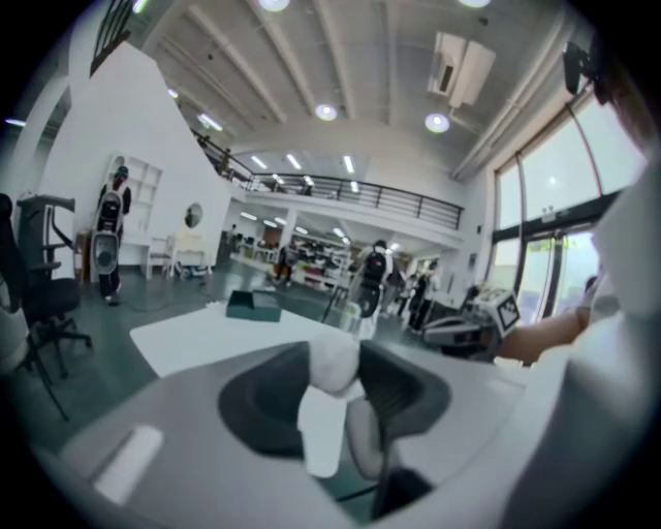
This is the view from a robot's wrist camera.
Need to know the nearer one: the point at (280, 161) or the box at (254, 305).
The box at (254, 305)

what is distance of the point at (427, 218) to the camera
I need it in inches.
160.8in

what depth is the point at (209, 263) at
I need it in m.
3.102m

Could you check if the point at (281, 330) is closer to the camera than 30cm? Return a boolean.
False

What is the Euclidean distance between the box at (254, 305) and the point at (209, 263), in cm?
348.7cm

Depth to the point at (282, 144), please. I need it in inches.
204.2in

